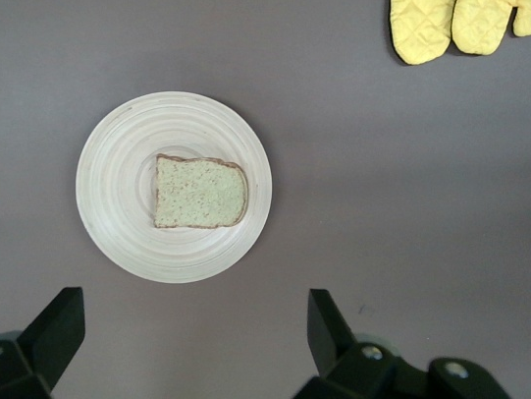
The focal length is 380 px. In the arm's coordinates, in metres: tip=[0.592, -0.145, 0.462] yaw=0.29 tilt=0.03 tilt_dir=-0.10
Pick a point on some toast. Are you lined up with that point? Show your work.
Toast: at (198, 194)
Where the gripper would land: (206, 180)
Offset right in the picture: about -0.013 m
Offset up in the picture: about -0.022 m
Picture right, in the arm's axes = (cos(yaw), sin(yaw)) = (cos(0.29), sin(0.29)) = (0.958, 0.286)
Picture up, in the arm's axes = (-sin(yaw), cos(yaw)) = (-0.286, 0.958)
Move = offset right * picture right + offset up * picture up = -0.013 * (0.958, 0.286) + (-0.022) * (-0.286, 0.958) = (-0.006, -0.025) m
Goal = tip + move = (0.592, -0.145) + (-0.006, -0.025) = (0.586, -0.170) m
Distance to move = sqrt((-0.006)^2 + (-0.025)^2) = 0.026 m
Lined up (within 0.02 m)? 0.026 >= 0.02, so no
